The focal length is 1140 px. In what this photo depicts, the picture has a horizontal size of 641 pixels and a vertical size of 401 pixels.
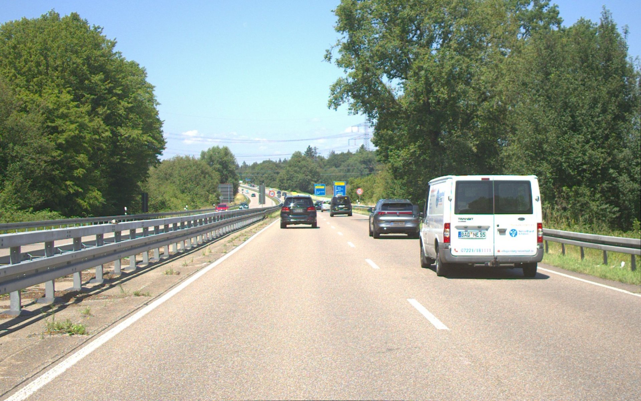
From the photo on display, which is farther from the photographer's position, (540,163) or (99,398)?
(540,163)

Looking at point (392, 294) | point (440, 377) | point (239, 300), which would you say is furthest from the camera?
point (392, 294)

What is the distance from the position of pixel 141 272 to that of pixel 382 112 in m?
55.0

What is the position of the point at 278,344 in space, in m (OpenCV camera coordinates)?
(-0.43, 1.57, 12.22)

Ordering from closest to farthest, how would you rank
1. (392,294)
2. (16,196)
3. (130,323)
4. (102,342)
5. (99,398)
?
(99,398), (102,342), (130,323), (392,294), (16,196)

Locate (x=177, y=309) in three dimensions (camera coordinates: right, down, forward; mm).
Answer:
(-1997, 1596, 16202)

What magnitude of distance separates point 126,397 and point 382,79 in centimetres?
6769

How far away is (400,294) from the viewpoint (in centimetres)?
1904

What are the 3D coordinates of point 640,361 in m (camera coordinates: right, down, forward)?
(3.09, 1.57, 10.97)

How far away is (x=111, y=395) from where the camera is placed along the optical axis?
29.5ft

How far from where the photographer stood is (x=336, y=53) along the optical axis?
74.4 metres

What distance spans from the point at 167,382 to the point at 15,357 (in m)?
2.28

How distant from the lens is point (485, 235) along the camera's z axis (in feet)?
67.2

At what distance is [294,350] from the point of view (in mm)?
11705

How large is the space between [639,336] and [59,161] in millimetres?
67154

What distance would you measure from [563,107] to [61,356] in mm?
35214

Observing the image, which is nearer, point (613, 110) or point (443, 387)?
point (443, 387)

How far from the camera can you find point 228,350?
11.7 metres

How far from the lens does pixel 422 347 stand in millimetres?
11994

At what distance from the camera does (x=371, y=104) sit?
3085 inches

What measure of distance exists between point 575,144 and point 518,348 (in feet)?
106

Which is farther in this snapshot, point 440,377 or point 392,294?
point 392,294

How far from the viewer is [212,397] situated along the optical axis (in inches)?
352
